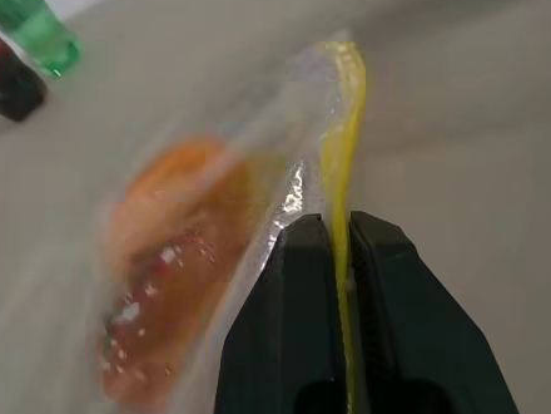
In camera coordinates, the snacks @ (x=165, y=257) have a depth of 20.4 cm.
The scene depth at point (x=360, y=228) is 8.6 cm.
Point (x=312, y=270) sits 7.4 cm from the camera.
Along the camera's viewing axis, point (x=446, y=294) is 7.1 cm out.
From where the picture was taken, point (x=438, y=319) is about 6.7 cm away.
